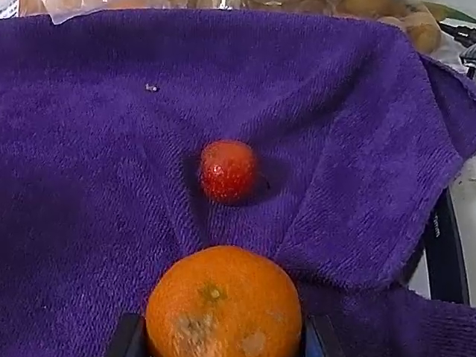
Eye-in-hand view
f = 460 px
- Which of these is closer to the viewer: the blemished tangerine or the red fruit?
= blemished tangerine
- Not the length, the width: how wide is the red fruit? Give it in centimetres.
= 2.1
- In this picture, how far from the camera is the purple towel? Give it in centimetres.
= 20.9
